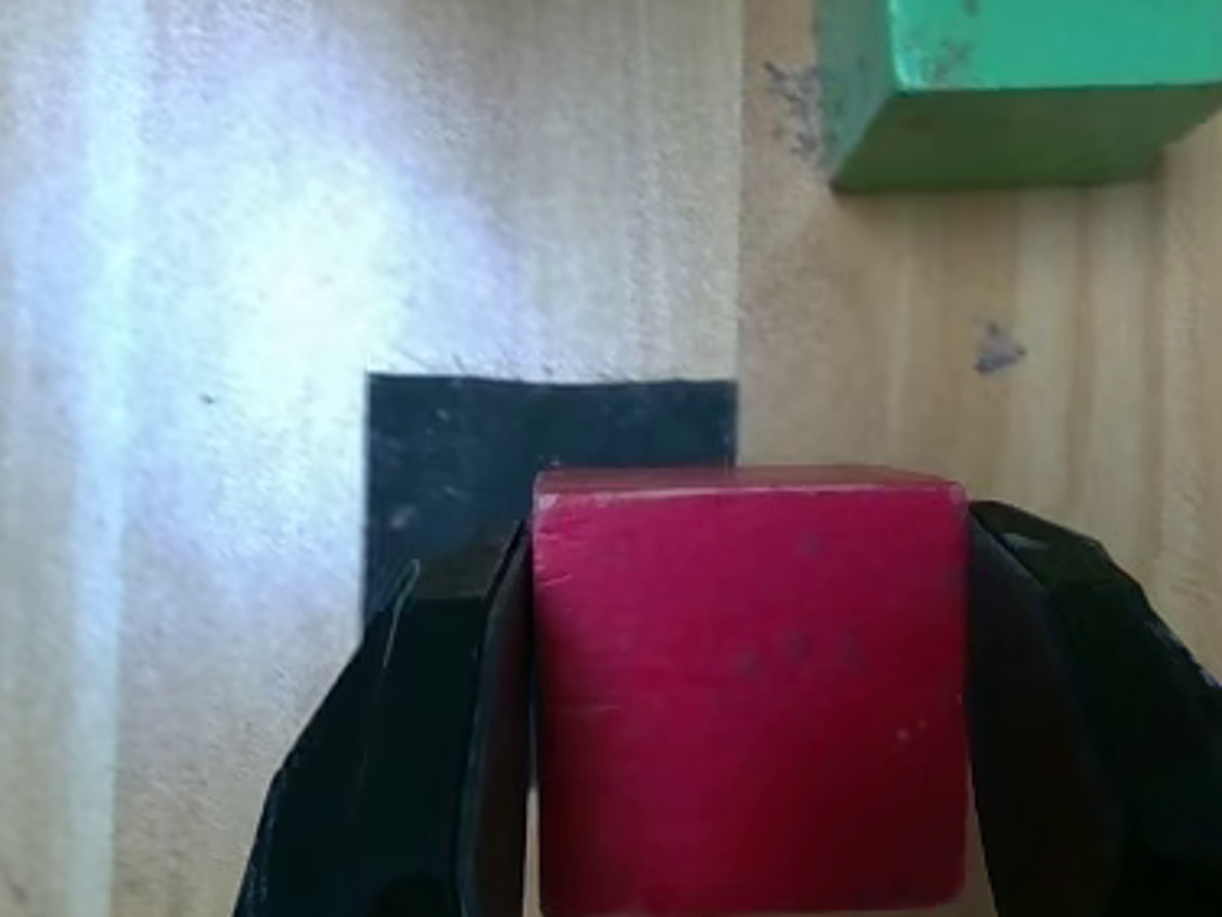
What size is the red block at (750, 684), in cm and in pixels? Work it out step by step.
True span ≈ 4.0 cm
Endpoints: (750, 473), (750, 912)
Span in pixels = 912 − 473 = 439 px
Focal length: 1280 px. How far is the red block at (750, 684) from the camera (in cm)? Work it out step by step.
Depth = focal length × true span / span in pixels = 1280 × 4.0 / 439 = 11.7 cm
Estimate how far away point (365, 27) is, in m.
0.167
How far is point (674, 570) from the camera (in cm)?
11.4
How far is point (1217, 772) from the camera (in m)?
0.083
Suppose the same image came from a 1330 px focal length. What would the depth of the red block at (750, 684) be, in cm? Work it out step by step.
Depth = focal length × true span / span in pixels = 1330 × 4.0 / 439 = 12.1 cm
